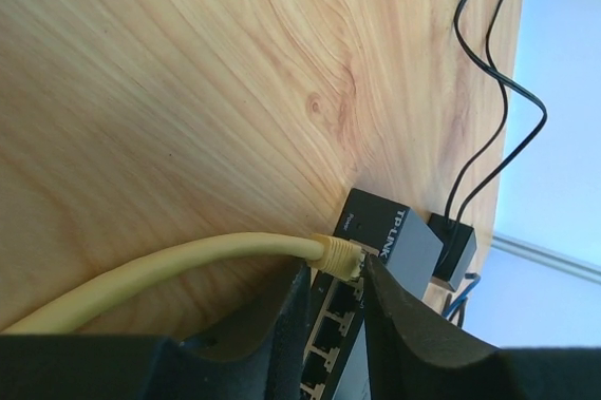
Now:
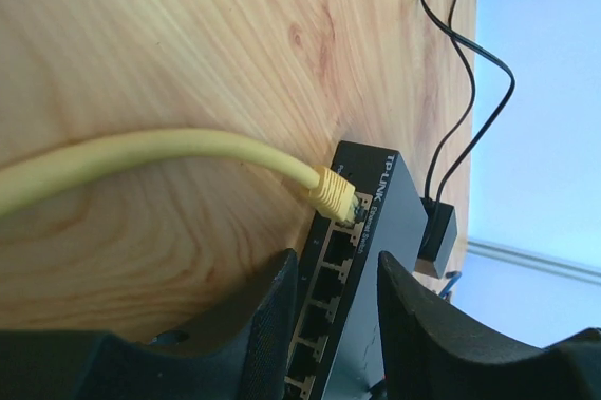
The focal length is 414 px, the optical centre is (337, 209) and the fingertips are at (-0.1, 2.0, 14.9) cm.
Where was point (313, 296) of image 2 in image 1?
[313, 342]
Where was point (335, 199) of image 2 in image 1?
[339, 264]
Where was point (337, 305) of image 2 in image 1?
[336, 356]
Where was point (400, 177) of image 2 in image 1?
[412, 225]
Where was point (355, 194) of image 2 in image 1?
[361, 250]
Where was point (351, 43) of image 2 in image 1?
[373, 92]
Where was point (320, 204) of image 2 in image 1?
[324, 269]
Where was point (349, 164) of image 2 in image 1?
[359, 213]
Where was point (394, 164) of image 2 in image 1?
[404, 219]
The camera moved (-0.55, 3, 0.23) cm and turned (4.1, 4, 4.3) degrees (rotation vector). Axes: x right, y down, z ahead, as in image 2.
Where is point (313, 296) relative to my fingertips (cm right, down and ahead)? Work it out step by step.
Same point in image 1: (313, 342)
Lens distortion: small
Without the rotation = (313, 342) rotated by (-4.1, -4, -4.3) degrees = (294, 379)
Shift in y = 379 - 296 = 83 px
Pixels from centre = 379 - 209 = 170 px
Depth = (focal length * move down - pixels from centre * move ahead) / shift = (414 * 3 - 170 * 0.23) / 83 = (1242 - 39.1) / 83 = 1202.9 / 83 = 14.5 cm
Right of the camera = (x - centre x) * depth / focal length = (313 - 337) * 14.5 / 414 = -0.8 cm
Down from the camera = (y - centre y) * depth / focal length = (296 - 209) * 14.5 / 414 = 3.0 cm
Offset = (right, down, depth) - fingertips = (-0.8, 3.0, 14.5) - (-0.1, 2.0, 14.9) = (-0.7, 1.0, -0.4) cm
Would the fingertips close on that exact spot? yes
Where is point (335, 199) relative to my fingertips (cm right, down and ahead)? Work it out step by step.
Same point in image 1: (339, 264)
Lens distortion: small
Without the rotation = (339, 264) rotated by (-4.1, -4, -4.3) degrees = (315, 295)
Shift in y = 295 - 199 = 96 px
Pixels from centre = 295 - 209 = 86 px
Depth = (focal length * move down - pixels from centre * move ahead) / shift = (414 * 3 - 86 * 0.23) / 96 = (1242 - 19.78) / 96 = 1222.22 / 96 = 12.7 cm
Right of the camera = (x - centre x) * depth / focal length = (335 - 337) * 12.7 / 414 = -0.1 cm
Down from the camera = (y - centre y) * depth / focal length = (199 - 209) * 12.7 / 414 = -0.3 cm
Offset = (right, down, depth) - fingertips = (-0.1, -0.3, 12.7) - (-0.1, 2.0, 14.9) = (0.0, -2.3, -2.2) cm
Would the fingertips close on that exact spot? no
